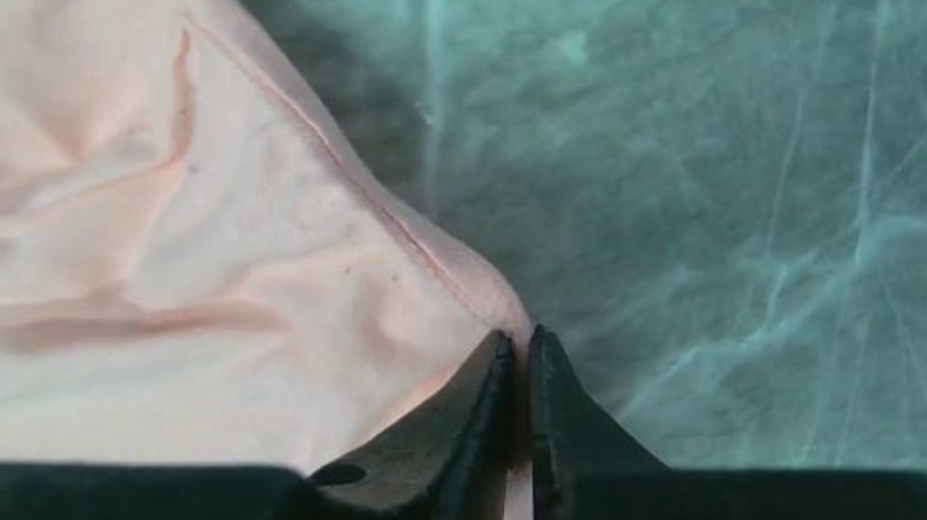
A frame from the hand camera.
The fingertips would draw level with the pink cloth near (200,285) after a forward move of 3.1 centimetres.
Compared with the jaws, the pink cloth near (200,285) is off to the left.
